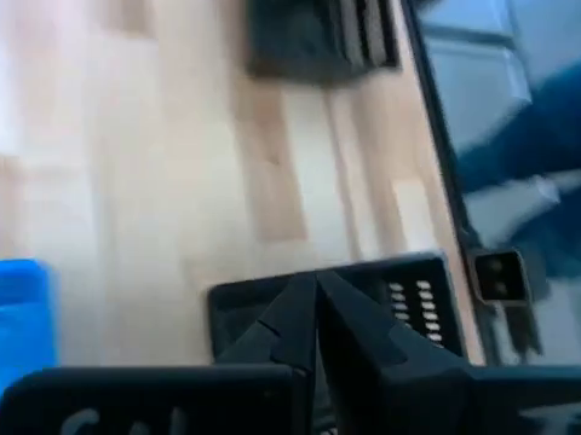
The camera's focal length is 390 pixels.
Query: How much distance separates the camera from pixel [433, 103] in cm? Roughly is fine.
Result: 37 cm
Query: does pixel [577, 354] sit closer to the lens than pixel [200, 154] does
Result: nope
Query: the depth at pixel [176, 361] in cm? Roughly is fine.
Result: 23 cm
Query: Give me the range from the camera to pixel [288, 214]. Report lengths in cm. Roughly is fine.
Result: 28 cm
Query: Is pixel [93, 126] at less than 50 cm from the camera?
Result: yep
Query: what depth is pixel [108, 94] at
Report lengths in cm. Roughly is fine.
Result: 25 cm
